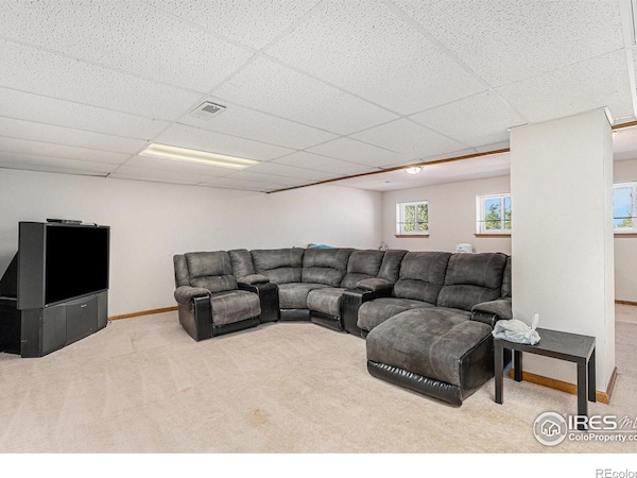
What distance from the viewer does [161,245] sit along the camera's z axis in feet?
17.6

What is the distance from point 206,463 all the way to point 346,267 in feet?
11.8

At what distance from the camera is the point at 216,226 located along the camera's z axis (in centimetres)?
590

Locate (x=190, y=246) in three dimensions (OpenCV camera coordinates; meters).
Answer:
(-2.18, 0.14, 5.63)

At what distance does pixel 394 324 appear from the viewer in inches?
114

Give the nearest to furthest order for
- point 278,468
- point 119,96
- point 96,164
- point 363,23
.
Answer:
1. point 363,23
2. point 278,468
3. point 119,96
4. point 96,164

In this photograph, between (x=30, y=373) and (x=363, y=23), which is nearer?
(x=363, y=23)

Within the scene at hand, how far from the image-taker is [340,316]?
13.9ft

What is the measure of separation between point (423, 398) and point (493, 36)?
93.4 inches

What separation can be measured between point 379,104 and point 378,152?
1.36 metres

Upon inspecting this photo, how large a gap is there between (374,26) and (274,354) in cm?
304

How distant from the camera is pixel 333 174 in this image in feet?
15.9

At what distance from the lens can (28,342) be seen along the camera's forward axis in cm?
345

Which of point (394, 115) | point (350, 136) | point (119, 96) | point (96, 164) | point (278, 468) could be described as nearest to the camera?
point (278, 468)

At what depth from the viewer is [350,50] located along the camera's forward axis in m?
1.58

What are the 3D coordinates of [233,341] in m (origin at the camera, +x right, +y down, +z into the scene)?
(-1.01, 1.21, 3.90)

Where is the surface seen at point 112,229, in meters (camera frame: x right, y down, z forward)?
(-3.05, -0.13, 4.90)

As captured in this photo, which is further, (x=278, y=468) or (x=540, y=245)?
(x=540, y=245)

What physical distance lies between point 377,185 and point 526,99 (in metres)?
5.31

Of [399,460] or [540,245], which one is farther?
[540,245]

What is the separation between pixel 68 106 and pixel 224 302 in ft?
8.32

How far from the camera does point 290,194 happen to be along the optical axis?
6831 millimetres

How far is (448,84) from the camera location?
6.40 feet
